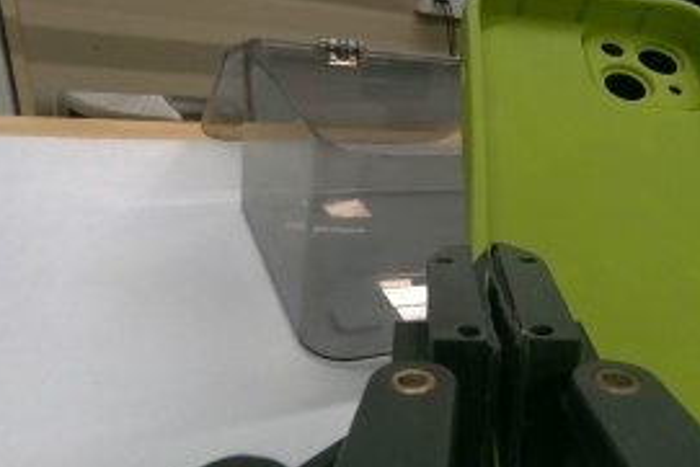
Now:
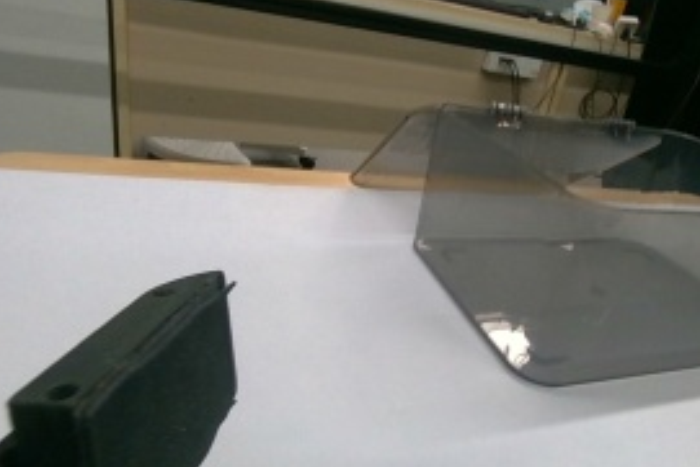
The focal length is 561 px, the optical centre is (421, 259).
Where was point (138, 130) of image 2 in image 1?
[39, 84]
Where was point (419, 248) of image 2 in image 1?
[245, 207]
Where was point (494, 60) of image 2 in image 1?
[428, 1]
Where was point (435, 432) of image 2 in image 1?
[178, 422]
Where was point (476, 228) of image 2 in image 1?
[274, 182]
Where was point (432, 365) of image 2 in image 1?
[209, 341]
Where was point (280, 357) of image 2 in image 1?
[13, 342]
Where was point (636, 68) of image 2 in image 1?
hidden
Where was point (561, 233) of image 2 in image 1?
[323, 186]
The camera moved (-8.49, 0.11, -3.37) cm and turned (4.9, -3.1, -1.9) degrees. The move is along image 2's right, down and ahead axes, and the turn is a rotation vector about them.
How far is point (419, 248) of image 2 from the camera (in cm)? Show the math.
Same point in image 1: (245, 207)
Lens distortion: small
Without the rotation = (245, 207) rotated by (-4.9, 3.1, 1.9) degrees = (280, 250)
Parallax in x = 280 - 419 = -139 px
Pixels from centre = 280 - 421 = -141 px
Depth = (focal length · move right - pixels from centre · move ahead) / parallax = (561 · (-8.49) - (-141) · (-3.37)) / (-139) = (-4762.89 - 475.17) / (-139) = -5238.06 / (-139) = 37.7 cm
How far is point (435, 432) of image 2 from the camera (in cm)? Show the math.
Same point in image 1: (178, 422)
Lens distortion: small
Without the rotation = (178, 422) rotated by (-4.9, 3.1, 1.9) degrees = (201, 463)
Parallax in x = 201 - 435 = -234 px
Pixels from centre = 201 - 421 = -220 px
Depth = (focal length · move right - pixels from centre · move ahead) / parallax = (561 · (-8.49) - (-220) · (-3.37)) / (-234) = (-4762.89 - 741.4) / (-234) = -5504.29 / (-234) = 23.5 cm
